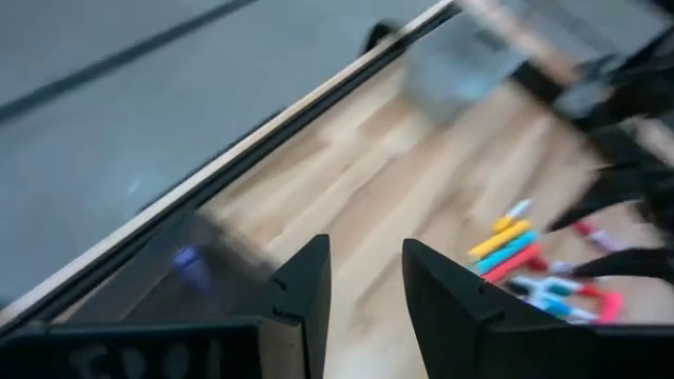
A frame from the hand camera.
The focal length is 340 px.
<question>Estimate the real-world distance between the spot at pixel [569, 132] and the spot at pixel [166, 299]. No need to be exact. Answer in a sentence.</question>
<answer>The distance of the spot at pixel [569, 132] from the spot at pixel [166, 299] is about 29 inches.</answer>
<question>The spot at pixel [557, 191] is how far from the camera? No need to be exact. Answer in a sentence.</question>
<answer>The estimated depth of the spot at pixel [557, 191] from the camera is 23 inches.</answer>
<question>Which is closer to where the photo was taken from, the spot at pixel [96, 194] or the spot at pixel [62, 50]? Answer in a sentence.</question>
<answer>The spot at pixel [96, 194] and the spot at pixel [62, 50] differ in depth, and the closer of them is the spot at pixel [96, 194].</answer>
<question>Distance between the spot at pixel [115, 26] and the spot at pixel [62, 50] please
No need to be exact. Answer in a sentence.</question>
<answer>As the crow flies, the spot at pixel [115, 26] to the spot at pixel [62, 50] is 10 inches.</answer>
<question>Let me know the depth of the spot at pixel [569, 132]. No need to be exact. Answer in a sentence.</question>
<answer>The spot at pixel [569, 132] is at a depth of 26 inches.</answer>
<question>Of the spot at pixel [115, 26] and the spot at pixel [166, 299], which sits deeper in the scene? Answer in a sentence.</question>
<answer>Between the spot at pixel [115, 26] and the spot at pixel [166, 299], the one lying at greater depth is the spot at pixel [115, 26].</answer>
